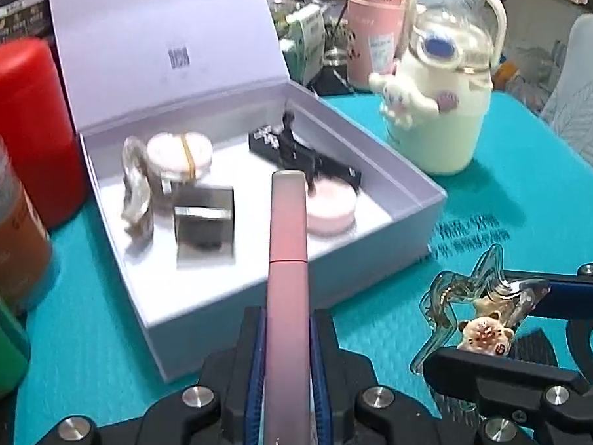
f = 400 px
Operator: Suppose I flip the picture like a mirror. Where does the long pink tube at column 287, row 296 land relative to the pink-topped jar at column 181, row 155: left or right?
Robot: left
Operator: With x increasing to the right across the image, is the x-coordinate of the cream cartoon bottle at column 443, row 99 less than that of the red canister at column 23, row 126?
Robot: no
Operator: If both were the same real size, which would look bigger in the photo: the long pink tube at column 287, row 296 or the cream cartoon bottle at column 443, row 99?
Robot: the long pink tube
Operator: Sweeping the gripper from the image's right edge toward its left edge, which object does it meet first, the red canister at column 23, row 126 or the pink-topped jar at column 181, row 155?
Robot: the pink-topped jar
Operator: Reading the scene left to right like a line of text, which comes first, the long pink tube at column 287, row 296 or the cream cartoon bottle at column 443, row 99?
Robot: the long pink tube
Operator: If this were one lens of a stereo pair, which would show the larger disparity between left and right images: the red canister at column 23, row 126 or the long pink tube at column 287, row 296?
Robot: the long pink tube
